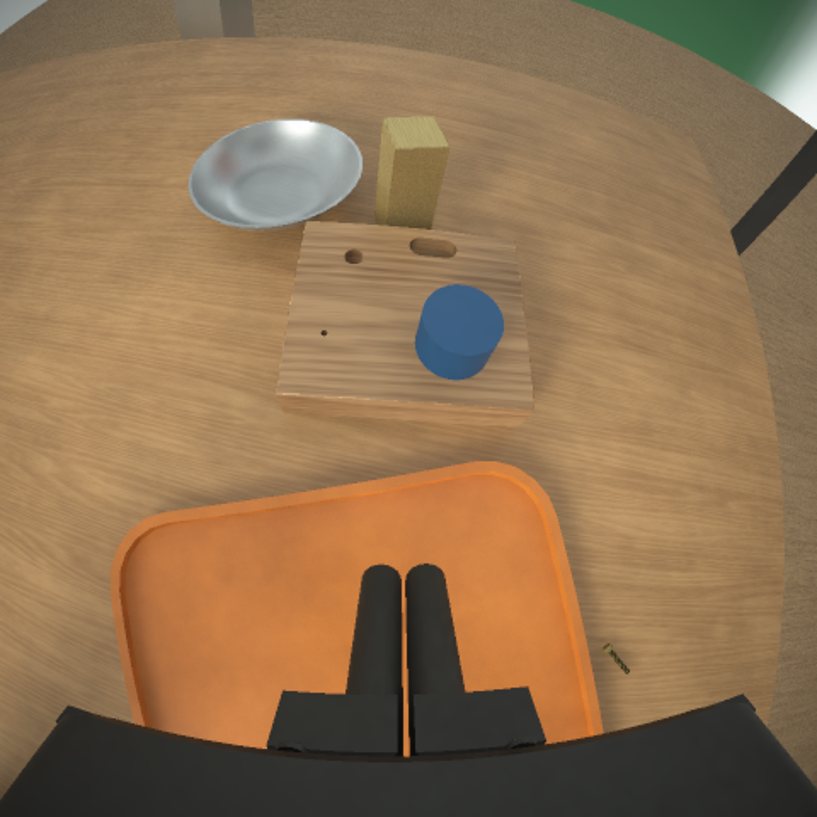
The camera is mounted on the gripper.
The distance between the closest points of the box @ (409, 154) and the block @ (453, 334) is 0.6 centimetres.
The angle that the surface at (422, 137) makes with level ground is 0°.
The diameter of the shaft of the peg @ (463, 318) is 5.1 centimetres.
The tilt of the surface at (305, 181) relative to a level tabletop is 0°.
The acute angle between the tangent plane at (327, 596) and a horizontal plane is 0°.
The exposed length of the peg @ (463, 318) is 3.4 centimetres.
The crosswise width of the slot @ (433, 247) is 1.8 centimetres.
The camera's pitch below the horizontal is 68°.
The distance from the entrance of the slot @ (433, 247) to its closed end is 1.2 centimetres.
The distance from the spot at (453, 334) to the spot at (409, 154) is 13.3 centimetres.
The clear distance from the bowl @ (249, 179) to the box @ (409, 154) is 1.7 centimetres.
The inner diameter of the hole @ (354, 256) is 1.4 centimetres.
